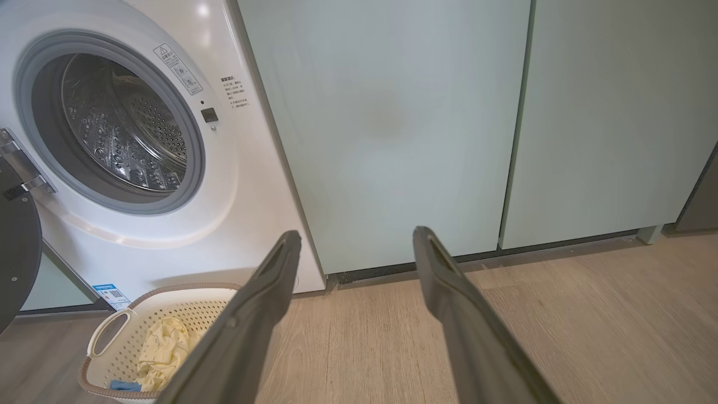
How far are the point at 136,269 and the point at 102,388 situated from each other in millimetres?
275

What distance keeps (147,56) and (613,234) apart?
1049 mm

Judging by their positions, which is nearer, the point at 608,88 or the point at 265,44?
the point at 265,44

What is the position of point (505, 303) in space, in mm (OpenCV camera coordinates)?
(335, 231, 623)

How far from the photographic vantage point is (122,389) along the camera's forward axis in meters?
0.49

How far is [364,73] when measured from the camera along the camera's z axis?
428 millimetres

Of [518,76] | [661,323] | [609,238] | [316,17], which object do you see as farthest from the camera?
[609,238]

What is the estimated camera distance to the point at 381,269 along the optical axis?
0.69 metres

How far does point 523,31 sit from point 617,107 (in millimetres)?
240

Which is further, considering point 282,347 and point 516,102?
point 282,347

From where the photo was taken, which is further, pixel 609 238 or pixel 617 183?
pixel 609 238

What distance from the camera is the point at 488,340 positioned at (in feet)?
0.21

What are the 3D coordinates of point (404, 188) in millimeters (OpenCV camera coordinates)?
(91, -26, 545)

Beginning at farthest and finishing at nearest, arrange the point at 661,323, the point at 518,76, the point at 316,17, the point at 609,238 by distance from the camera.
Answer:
the point at 609,238
the point at 661,323
the point at 518,76
the point at 316,17

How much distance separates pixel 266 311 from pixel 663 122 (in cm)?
74.7

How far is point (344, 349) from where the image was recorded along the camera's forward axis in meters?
0.59

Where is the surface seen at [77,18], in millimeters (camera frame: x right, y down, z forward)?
(-415, -272, 377)

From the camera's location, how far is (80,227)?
577mm

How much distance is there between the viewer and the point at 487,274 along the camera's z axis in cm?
70.4

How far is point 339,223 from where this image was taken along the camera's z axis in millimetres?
587

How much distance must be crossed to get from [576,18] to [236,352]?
1.891 ft

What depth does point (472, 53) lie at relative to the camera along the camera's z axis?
41.9 cm

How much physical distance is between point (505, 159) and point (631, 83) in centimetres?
23.9
